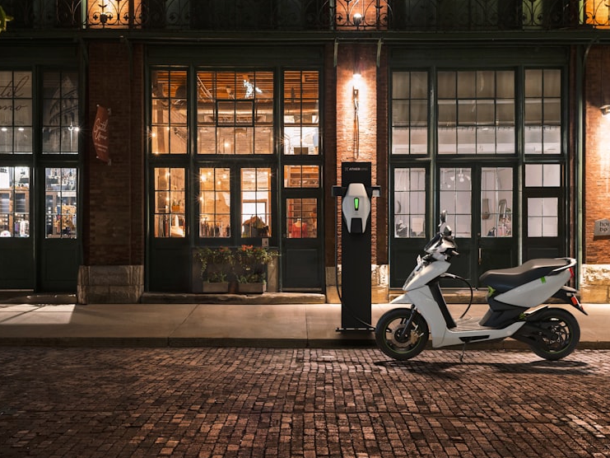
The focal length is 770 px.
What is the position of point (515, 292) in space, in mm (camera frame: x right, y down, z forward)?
(2554, 773, 9265)

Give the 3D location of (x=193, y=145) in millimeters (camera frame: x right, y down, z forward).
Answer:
(-2268, -1705, 15747)

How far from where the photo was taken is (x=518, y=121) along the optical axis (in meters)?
15.6

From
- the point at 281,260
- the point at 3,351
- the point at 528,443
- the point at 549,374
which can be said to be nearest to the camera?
the point at 528,443

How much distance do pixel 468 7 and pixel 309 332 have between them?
771 cm

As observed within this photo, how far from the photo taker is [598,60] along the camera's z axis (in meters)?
15.3

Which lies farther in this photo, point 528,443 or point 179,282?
point 179,282

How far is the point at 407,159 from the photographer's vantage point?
1564cm

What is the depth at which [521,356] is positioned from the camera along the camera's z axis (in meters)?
9.84

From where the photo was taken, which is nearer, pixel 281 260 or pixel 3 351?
pixel 3 351

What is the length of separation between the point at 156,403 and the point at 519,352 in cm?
525

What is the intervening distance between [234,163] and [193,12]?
313 cm

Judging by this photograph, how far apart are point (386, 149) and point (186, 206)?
426 cm

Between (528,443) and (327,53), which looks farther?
(327,53)

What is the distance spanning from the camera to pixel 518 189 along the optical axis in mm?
15578

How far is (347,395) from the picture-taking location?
734cm

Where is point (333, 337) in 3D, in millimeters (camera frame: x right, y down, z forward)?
(408, 1531, 10844)

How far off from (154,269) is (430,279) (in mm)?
8049

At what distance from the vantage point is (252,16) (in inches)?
616

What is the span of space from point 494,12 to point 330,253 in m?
5.90

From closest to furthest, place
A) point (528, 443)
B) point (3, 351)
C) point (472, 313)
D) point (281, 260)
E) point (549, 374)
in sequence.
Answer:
point (528, 443) → point (549, 374) → point (3, 351) → point (472, 313) → point (281, 260)

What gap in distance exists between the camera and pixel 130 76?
15447mm

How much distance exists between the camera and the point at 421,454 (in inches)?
213
